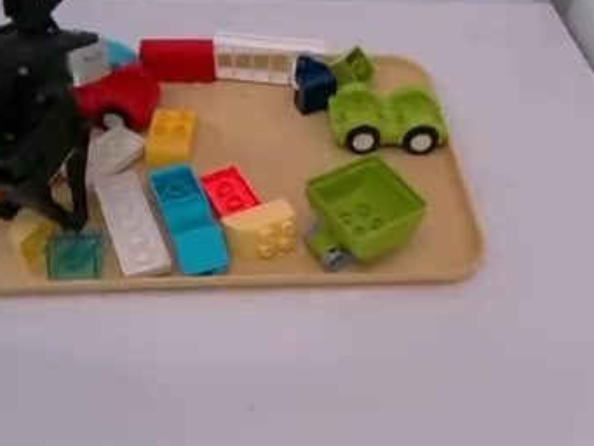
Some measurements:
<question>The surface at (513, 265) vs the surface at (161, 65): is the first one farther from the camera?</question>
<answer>No</answer>
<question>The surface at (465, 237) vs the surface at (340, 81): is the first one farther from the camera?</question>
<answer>No</answer>
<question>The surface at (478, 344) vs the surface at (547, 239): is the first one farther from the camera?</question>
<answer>No</answer>
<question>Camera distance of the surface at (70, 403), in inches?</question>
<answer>15.9 in</answer>
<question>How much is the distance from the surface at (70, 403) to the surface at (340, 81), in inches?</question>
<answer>14.1 in</answer>
